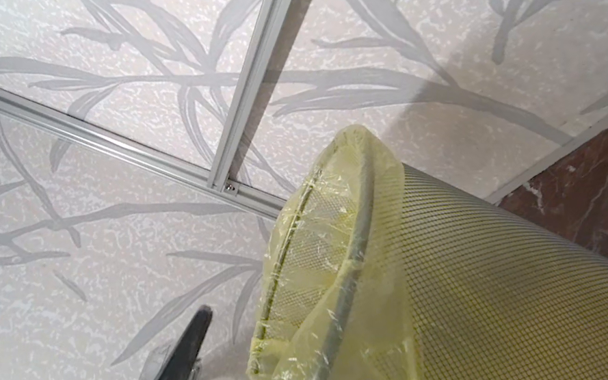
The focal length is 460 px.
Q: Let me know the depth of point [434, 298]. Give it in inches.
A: Approx. 12.4 inches
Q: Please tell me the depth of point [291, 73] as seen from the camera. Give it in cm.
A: Approx. 62.9 centimetres
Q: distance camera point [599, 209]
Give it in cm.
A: Approx. 52.0 centimetres
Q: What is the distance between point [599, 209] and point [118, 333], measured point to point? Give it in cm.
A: Approx. 67.2 centimetres
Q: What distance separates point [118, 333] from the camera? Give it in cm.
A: Approx. 73.3 centimetres
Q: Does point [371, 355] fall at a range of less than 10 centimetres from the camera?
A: No
